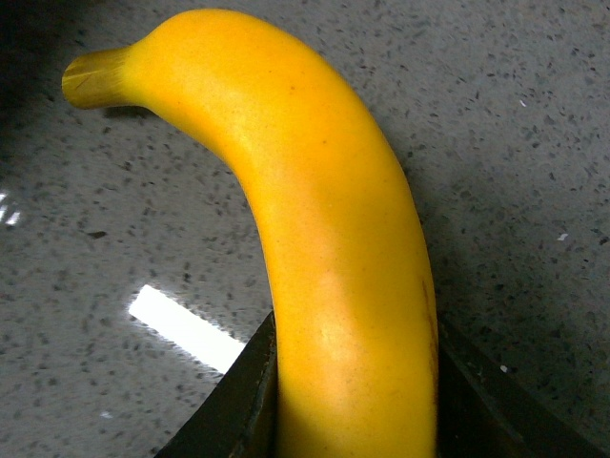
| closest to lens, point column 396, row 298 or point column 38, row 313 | point column 396, row 298 |
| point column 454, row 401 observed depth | 7.4 cm |
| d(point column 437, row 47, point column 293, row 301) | 10.7 cm |
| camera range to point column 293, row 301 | 7.3 cm |
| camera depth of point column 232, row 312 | 11.7 cm |
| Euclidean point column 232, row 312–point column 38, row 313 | 6.2 cm |
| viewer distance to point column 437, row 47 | 13.0 cm |
